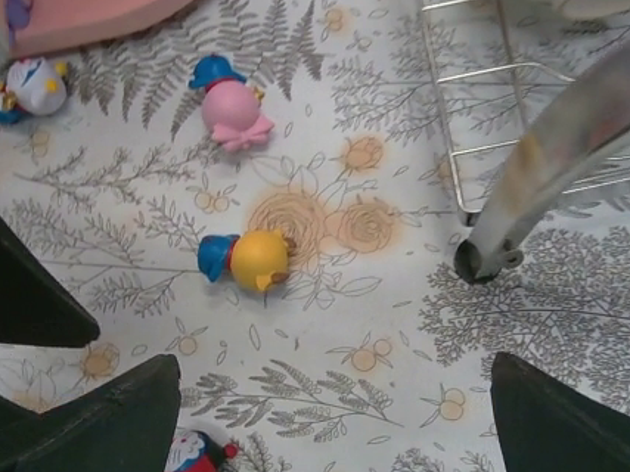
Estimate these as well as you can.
Q: Taking min over x of the image's centre point and the blue hat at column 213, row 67, which would be picked, the object or the centre?
A: The object
Q: Scanning this photo from top to bottom, which of the blue hat or the yellow-hatted toy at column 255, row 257 do you reach last?
A: The yellow-hatted toy
Q: On which side should I place a label so it stays clear of the blue hat, right or left?
A: Right
Q: When a scanner sweeps this picture from top to bottom, does it reach the yellow-hatted toy later than the blue hat?
A: Yes
